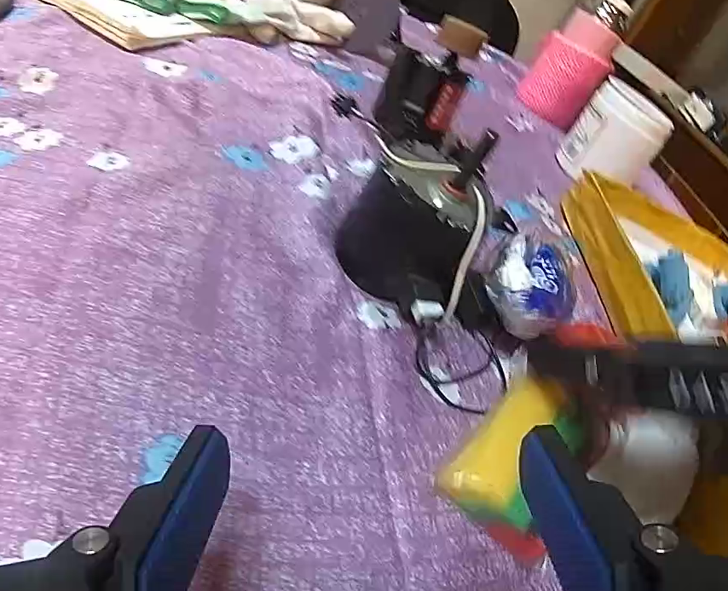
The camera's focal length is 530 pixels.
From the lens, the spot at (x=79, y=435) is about 133 millimeters away.
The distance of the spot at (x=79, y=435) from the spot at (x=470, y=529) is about 132 millimeters.
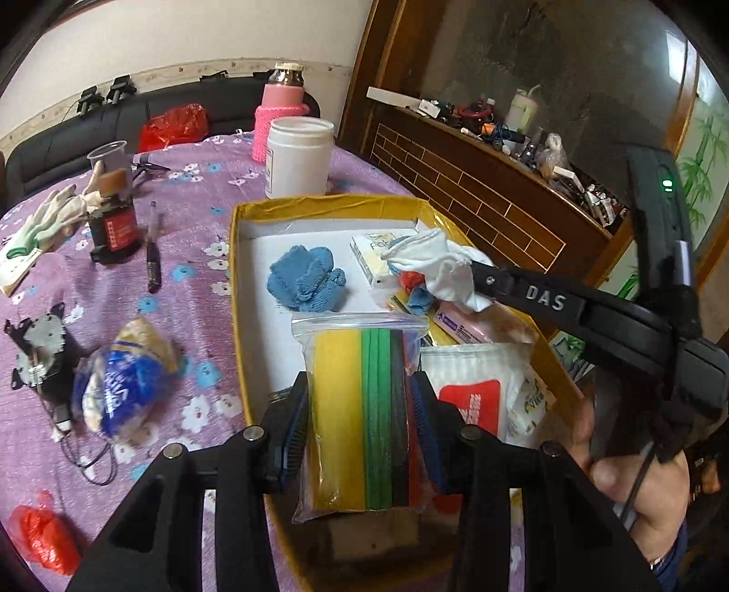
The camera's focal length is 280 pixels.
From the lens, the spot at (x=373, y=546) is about 94 millimeters away.
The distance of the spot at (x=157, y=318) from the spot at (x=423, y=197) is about 995 millimeters.
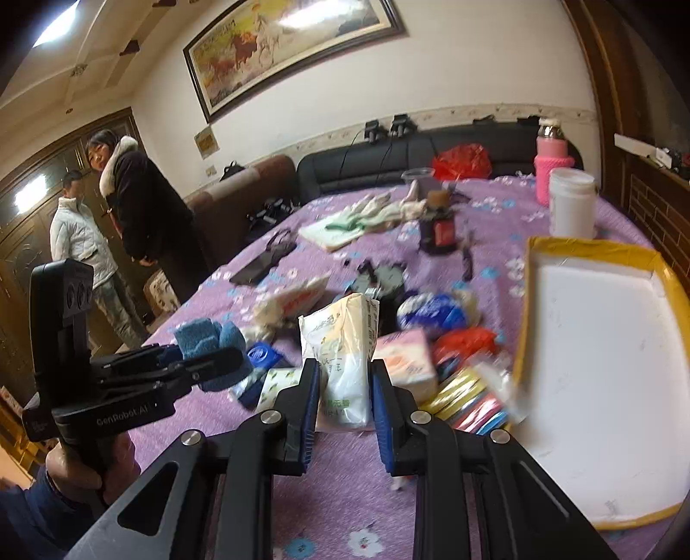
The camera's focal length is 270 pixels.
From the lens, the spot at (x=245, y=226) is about 1568 millimeters away.
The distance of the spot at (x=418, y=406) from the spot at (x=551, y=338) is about 161 millimeters.
